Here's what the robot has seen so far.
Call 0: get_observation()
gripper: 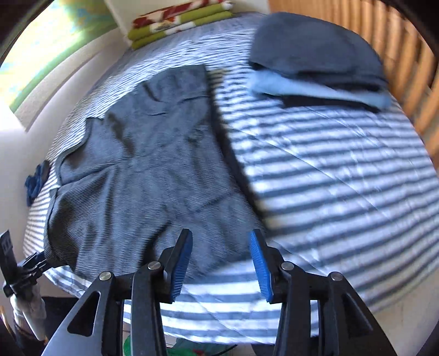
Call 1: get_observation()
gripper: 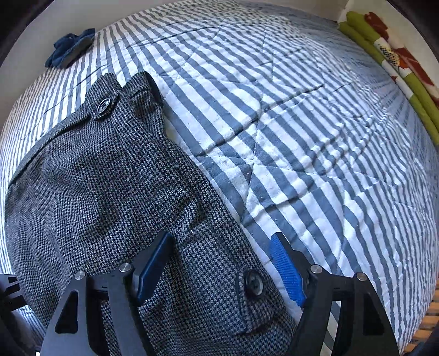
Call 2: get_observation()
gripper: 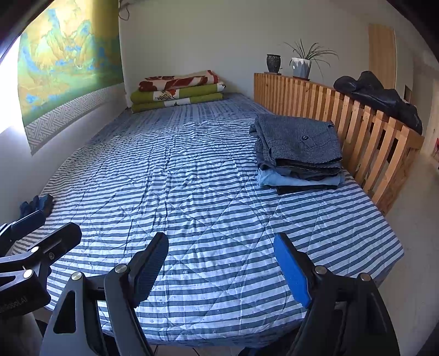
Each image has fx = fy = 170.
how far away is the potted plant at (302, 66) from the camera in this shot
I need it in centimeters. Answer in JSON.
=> {"value_cm": 72.3}
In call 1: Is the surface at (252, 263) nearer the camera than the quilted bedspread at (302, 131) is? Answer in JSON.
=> {"value": true}
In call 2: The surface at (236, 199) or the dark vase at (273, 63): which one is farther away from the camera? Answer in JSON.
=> {"value": "dark vase at (273, 63)"}
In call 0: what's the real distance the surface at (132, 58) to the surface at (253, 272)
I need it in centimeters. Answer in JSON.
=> {"value_cm": 130.3}
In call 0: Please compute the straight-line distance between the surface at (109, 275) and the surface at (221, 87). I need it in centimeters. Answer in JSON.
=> {"value_cm": 32.5}
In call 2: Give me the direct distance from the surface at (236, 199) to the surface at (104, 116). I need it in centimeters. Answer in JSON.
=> {"value_cm": 143.2}
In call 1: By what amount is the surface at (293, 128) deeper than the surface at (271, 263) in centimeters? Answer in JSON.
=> {"value_cm": 3.4}
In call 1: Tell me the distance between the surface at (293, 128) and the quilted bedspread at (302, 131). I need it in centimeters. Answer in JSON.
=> {"value_cm": 1.0}
